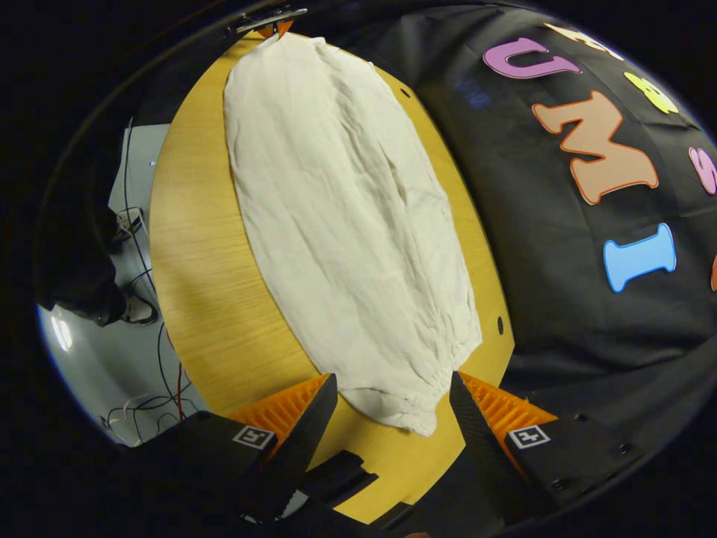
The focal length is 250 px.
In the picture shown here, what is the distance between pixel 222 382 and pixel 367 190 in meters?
0.25

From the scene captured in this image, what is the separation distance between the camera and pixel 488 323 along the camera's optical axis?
1.580 feet

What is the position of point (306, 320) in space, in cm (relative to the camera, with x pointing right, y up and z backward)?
(-4.2, -4.6, -18.2)

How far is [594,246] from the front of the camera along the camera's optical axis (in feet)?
1.31

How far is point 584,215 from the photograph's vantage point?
0.41 meters

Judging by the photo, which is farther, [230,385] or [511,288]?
[511,288]

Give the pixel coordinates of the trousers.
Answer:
[349, 224]

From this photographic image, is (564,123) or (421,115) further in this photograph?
(421,115)

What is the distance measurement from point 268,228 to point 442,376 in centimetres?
27.8

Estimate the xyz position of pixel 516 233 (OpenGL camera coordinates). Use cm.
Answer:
(44.7, 12.1, -57.0)

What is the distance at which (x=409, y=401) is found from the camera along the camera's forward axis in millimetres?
217

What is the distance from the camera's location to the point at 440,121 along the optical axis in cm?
64.5

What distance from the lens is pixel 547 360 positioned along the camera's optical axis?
0.58 metres

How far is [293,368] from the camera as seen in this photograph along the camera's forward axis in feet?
0.53

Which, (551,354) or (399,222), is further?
(551,354)

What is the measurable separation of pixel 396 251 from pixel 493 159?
57.3cm

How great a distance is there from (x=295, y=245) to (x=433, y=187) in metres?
0.35

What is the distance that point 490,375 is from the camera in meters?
0.42
